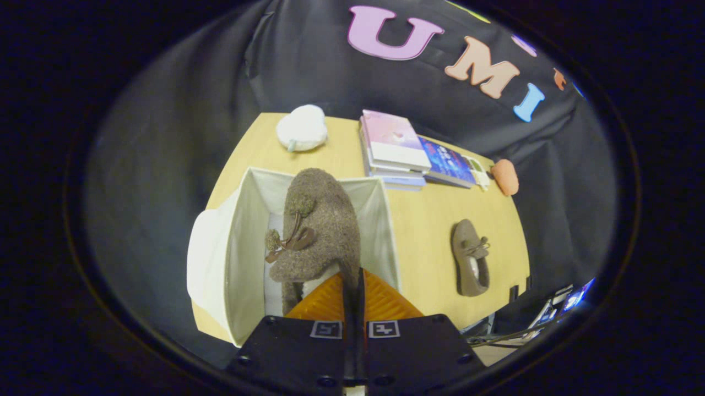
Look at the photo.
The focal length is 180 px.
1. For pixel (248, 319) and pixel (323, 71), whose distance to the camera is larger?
pixel (323, 71)
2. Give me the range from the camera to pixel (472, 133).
~0.749 meters
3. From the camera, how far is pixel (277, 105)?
~0.617 meters
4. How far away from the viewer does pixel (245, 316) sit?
~0.163 meters
